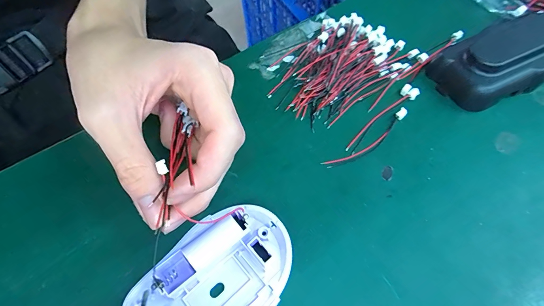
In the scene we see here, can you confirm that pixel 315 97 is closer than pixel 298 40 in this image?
Yes

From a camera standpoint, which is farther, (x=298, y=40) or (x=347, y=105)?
(x=298, y=40)

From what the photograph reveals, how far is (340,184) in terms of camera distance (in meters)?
0.199

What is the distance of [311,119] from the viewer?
0.726 feet

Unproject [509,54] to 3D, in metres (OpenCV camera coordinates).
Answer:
(0.154, -0.064, 0.202)

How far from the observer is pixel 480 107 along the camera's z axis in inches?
8.56

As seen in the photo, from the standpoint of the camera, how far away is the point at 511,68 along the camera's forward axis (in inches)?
8.05

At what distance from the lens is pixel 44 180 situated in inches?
7.97

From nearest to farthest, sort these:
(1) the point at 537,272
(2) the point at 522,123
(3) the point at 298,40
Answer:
(1) the point at 537,272
(2) the point at 522,123
(3) the point at 298,40

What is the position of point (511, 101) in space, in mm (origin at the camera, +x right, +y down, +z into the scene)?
(169, -36, 220)

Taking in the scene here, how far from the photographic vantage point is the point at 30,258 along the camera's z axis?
18.8 centimetres

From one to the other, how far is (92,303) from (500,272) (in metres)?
0.227

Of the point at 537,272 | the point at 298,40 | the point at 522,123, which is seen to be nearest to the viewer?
the point at 537,272

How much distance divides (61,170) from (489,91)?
0.942 feet

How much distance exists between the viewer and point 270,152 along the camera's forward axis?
21.0 centimetres

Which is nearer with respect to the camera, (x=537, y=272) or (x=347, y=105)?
(x=537, y=272)

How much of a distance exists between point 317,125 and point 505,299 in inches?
5.66

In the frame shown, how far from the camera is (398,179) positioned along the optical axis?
0.647 feet

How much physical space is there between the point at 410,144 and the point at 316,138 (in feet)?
0.204

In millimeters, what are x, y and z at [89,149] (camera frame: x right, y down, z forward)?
(-115, -2, 196)

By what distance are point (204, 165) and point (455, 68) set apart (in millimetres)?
184

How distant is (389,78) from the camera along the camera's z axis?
0.233 meters

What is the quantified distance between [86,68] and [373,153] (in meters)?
0.174
